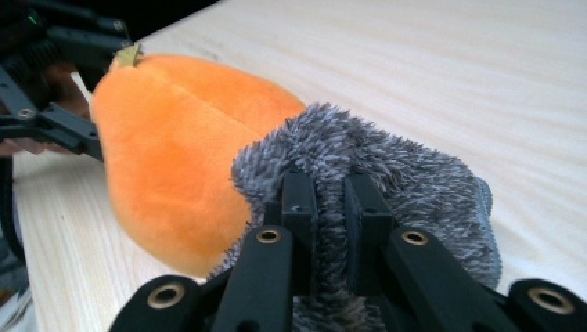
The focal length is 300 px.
Depth reading at the spot at column 490, row 22? I need it in cm. A rough figure will do.
Estimated at 33 cm.
Depth reading at the spot at column 432, row 107? I need it in cm. A rough figure will do.
That's 25 cm.
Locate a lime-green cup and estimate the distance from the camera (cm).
No lime-green cup in view, so I can't say.
Find an orange plush toy. Give the pixel, then the depth in cm.
column 172, row 151, 14 cm
